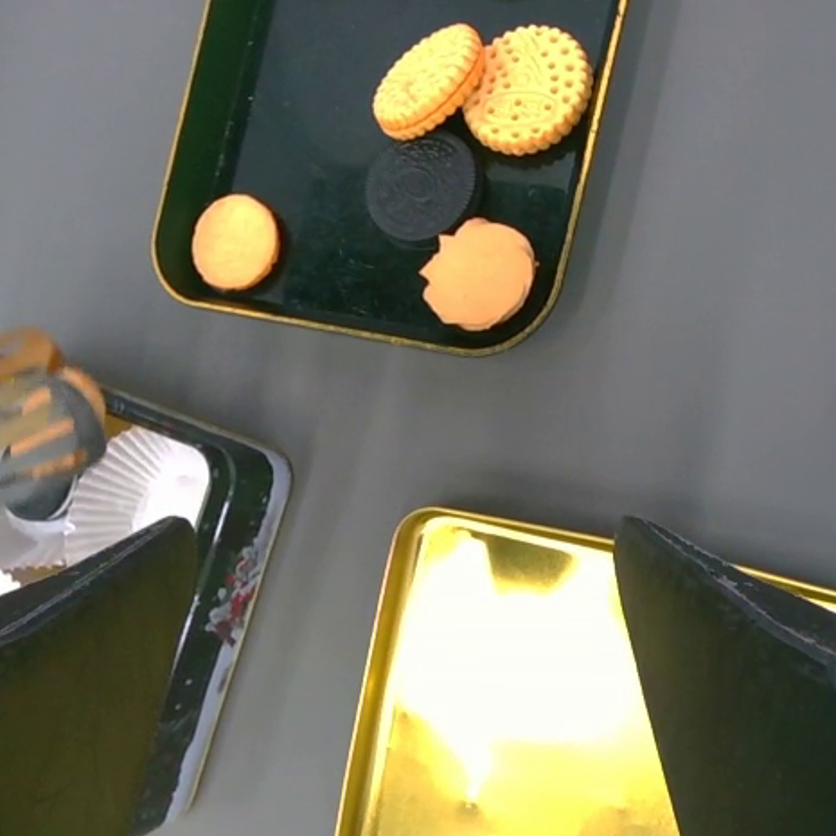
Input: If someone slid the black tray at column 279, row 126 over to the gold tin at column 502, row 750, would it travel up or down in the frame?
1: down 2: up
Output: 1
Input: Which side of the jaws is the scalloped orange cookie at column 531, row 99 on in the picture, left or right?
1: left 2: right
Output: 2
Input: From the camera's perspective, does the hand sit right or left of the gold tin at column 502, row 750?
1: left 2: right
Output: 1
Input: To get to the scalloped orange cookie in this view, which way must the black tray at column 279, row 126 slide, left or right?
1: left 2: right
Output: 2
